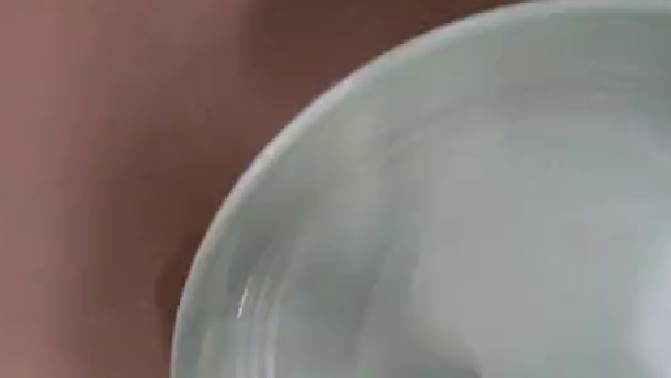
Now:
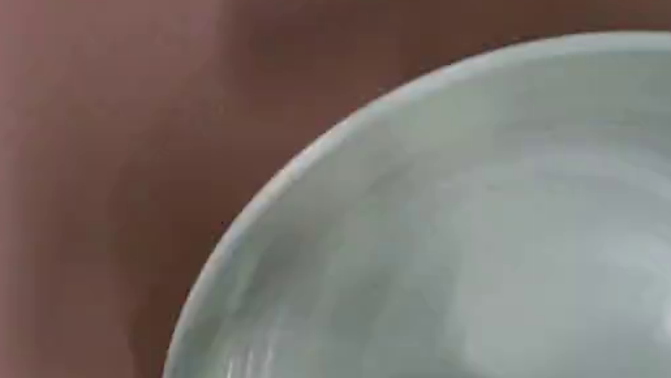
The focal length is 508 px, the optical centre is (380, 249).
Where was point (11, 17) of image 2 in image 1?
out of view
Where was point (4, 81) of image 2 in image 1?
[198, 54]
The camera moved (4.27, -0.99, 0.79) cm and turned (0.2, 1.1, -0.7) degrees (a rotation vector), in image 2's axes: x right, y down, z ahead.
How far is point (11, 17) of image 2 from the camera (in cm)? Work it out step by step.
Match in image 1: out of view, so can't triangulate
Estimated depth ≈ 11.8 cm
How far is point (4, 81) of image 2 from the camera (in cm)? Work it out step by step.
Match in image 1: (198, 54)
Lens distortion: small
Corrected for the turn = (198, 54) rotated by (-0.2, -1.1, 0.7) degrees = (190, 52)
Parallax in x = 190 - 4 = 186 px
Pixels from centre = 190 - 380 = -190 px
Depth = (focal length × move right - pixels from centre × move ahead) / parallax = (508 × 4.27 - (-190) × 0.79) / 186 = (2169.16 - (-150.1)) / 186 = 2319.26 / 186 = 12.5 cm
